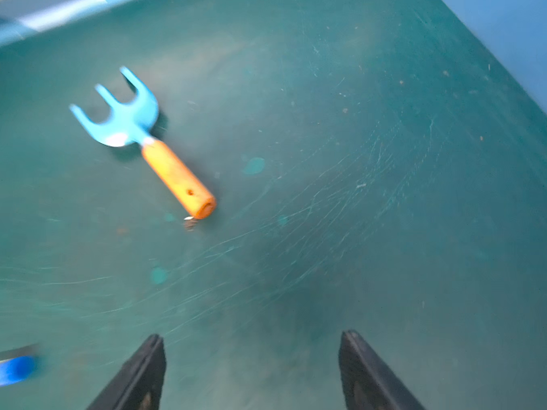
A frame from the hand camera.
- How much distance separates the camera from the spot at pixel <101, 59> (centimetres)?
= 31.5
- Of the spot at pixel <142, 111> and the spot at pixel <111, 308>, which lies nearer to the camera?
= spot at pixel <111, 308>
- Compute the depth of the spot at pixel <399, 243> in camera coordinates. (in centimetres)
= 20.9
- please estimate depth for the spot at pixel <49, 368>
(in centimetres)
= 18.3
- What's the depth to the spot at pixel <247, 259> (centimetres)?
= 20.8
